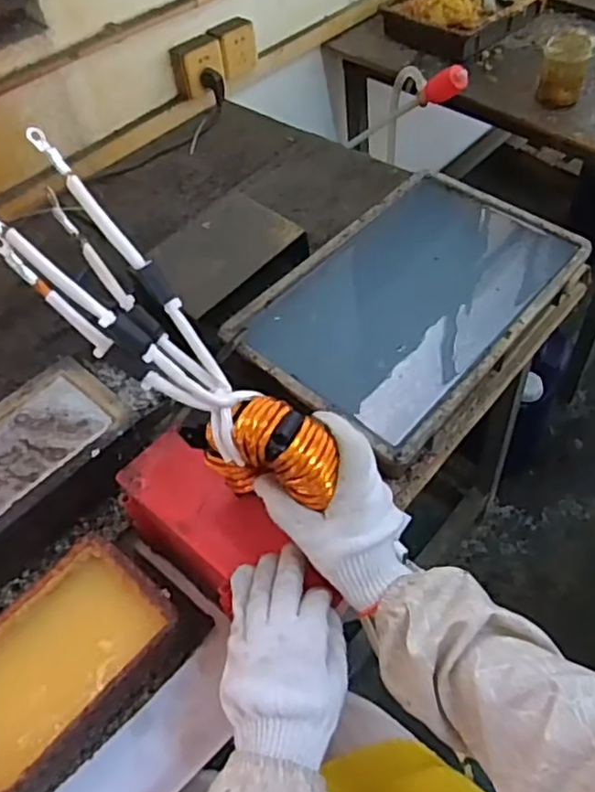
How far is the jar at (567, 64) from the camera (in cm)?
126.8
